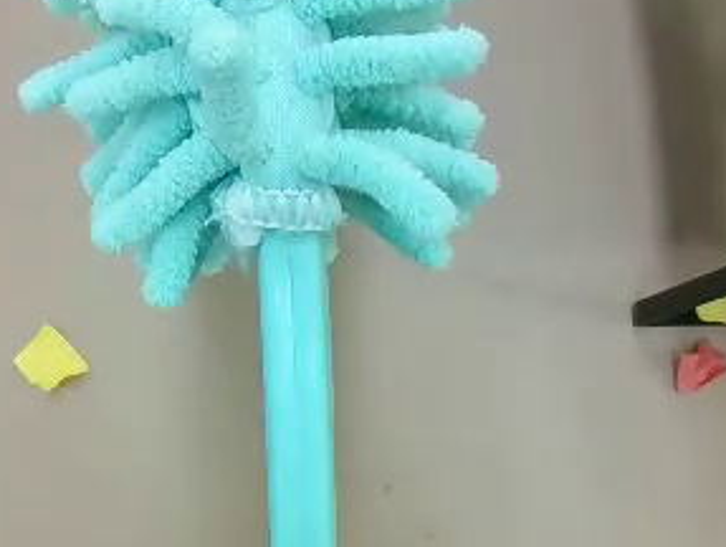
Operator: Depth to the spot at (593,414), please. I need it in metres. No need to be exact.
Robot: 0.42 metres
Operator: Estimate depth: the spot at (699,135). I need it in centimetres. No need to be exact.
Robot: 44 centimetres
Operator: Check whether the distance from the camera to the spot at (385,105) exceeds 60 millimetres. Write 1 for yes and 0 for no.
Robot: 1
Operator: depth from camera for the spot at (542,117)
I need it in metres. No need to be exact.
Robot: 0.44 metres
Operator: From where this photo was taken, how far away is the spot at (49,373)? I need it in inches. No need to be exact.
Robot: 16 inches
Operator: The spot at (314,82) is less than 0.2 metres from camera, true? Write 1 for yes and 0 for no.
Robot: 1
